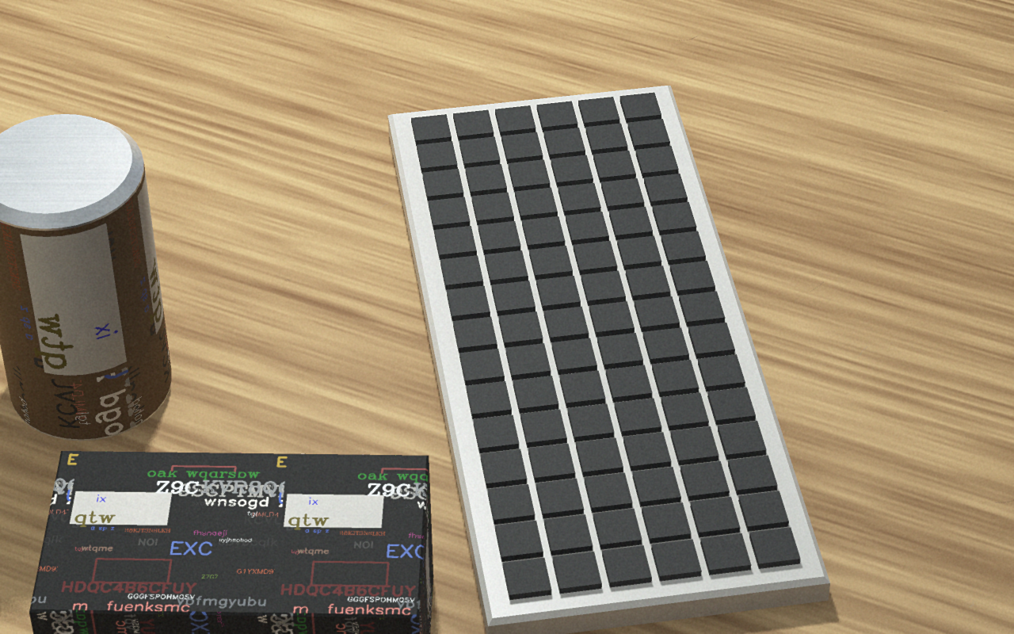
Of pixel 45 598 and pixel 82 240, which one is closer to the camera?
pixel 45 598

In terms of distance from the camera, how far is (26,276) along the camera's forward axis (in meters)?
1.008

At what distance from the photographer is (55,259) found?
3.280ft

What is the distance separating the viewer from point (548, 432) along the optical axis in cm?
105.2

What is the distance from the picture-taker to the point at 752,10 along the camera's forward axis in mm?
1276

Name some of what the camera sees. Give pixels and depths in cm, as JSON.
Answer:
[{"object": "can", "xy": [79, 280], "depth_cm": 100.9}]

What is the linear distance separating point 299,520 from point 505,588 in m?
0.092

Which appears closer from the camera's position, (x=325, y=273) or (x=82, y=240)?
(x=82, y=240)

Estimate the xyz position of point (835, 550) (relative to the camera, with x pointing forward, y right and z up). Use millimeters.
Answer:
(1029, 127, -90)

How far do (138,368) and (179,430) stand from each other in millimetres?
36

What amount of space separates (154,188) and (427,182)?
0.409 ft

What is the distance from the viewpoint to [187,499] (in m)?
0.957

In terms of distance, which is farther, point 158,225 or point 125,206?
point 158,225

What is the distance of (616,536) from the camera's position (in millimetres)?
1012

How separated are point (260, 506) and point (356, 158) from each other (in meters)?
0.283

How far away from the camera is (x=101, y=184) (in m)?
1.001

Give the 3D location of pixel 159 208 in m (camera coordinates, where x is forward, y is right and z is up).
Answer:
(1.176, -0.153, 0.048)

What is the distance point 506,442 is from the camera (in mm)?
1048
